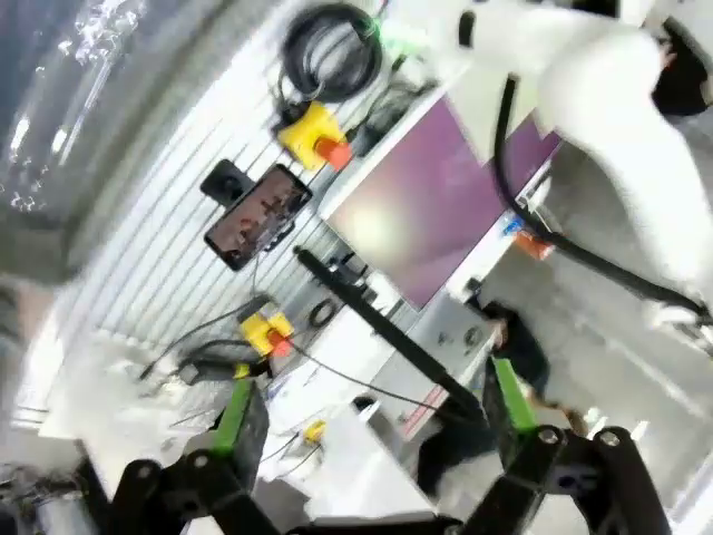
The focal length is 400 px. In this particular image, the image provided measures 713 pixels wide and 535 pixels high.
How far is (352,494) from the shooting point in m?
0.763

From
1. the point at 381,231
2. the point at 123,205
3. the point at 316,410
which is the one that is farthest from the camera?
the point at 316,410

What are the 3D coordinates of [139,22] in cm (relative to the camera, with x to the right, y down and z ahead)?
(-15.9, -18.3, 22.4)

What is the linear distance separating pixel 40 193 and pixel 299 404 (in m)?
0.701

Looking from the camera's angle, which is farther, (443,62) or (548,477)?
(443,62)

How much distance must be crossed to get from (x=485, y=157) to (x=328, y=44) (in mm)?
433

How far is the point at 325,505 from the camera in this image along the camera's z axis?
2.734 ft

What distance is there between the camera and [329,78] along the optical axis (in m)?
0.539

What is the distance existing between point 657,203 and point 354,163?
0.478m

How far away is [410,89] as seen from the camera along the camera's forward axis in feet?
2.153

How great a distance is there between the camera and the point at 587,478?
0.090 metres

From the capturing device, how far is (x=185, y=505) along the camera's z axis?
0.093 m

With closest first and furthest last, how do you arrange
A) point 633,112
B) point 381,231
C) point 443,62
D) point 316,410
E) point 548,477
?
point 548,477, point 633,112, point 443,62, point 381,231, point 316,410

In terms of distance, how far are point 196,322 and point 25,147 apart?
0.472 meters

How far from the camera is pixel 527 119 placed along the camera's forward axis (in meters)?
0.807

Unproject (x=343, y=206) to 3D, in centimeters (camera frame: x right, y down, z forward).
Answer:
(-2.3, -11.3, 67.7)

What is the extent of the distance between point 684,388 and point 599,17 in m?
1.561

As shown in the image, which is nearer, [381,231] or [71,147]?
[71,147]

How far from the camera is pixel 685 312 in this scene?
0.398 meters

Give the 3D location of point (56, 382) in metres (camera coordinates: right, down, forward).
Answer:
(-0.471, 0.171, 0.491)

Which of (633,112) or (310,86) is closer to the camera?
(633,112)

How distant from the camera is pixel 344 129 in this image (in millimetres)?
632

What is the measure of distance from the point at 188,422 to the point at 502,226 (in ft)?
3.061
